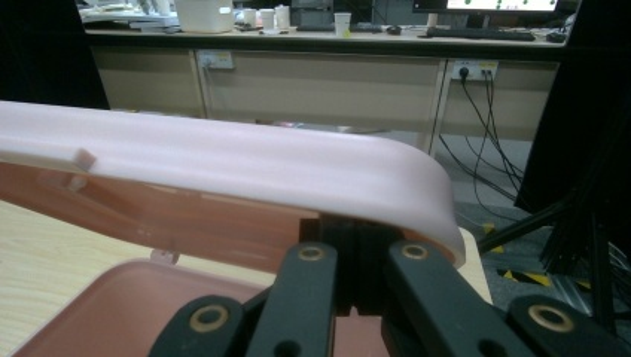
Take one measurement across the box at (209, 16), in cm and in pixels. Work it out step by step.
Physical size ≈ 24.6 cm
Edges: (177, 16), (232, 16)
Size in pixels = 232 − 177 = 55 px
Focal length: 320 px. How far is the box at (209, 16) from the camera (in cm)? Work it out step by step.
Depth = focal length × physical size / size in pixels = 320 × 24.6 / 55 = 143.1 cm
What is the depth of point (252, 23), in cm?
168.9
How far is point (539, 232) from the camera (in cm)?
134.0
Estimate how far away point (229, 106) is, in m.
1.64
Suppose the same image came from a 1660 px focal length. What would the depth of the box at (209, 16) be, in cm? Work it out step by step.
Depth = focal length × physical size / size in pixels = 1660 × 24.6 / 55 = 742.5 cm
